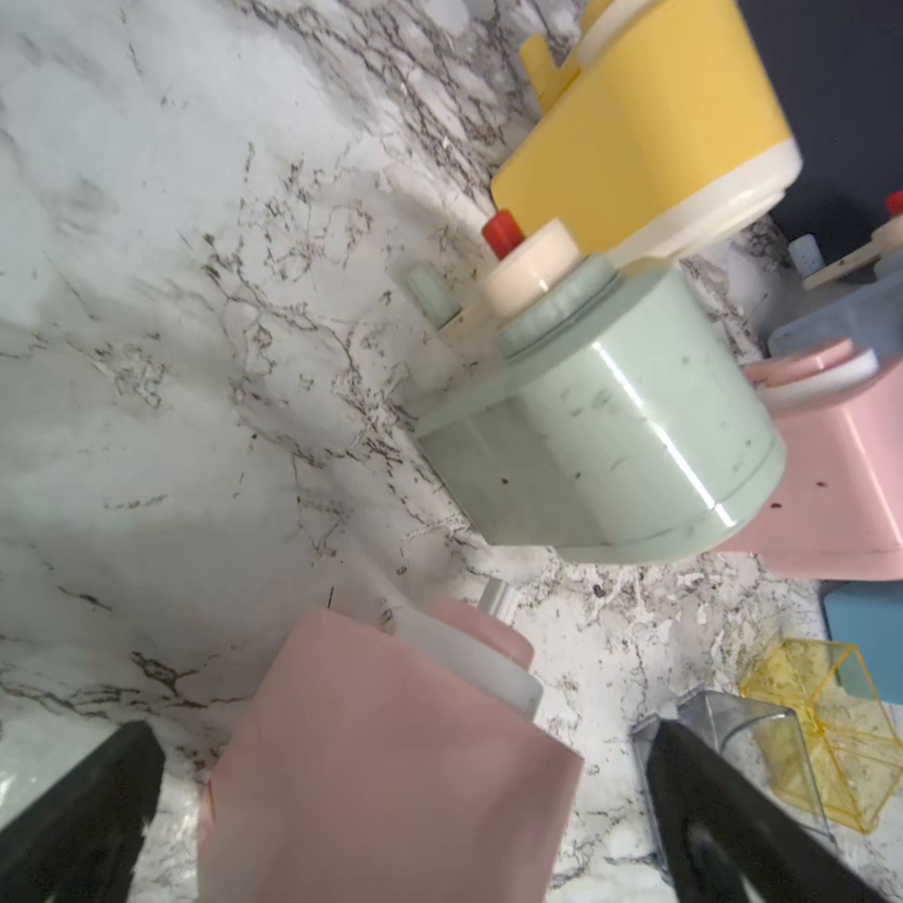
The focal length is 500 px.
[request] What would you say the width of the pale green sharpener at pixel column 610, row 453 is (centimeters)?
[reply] around 8 cm
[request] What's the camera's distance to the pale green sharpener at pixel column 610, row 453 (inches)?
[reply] around 4 in
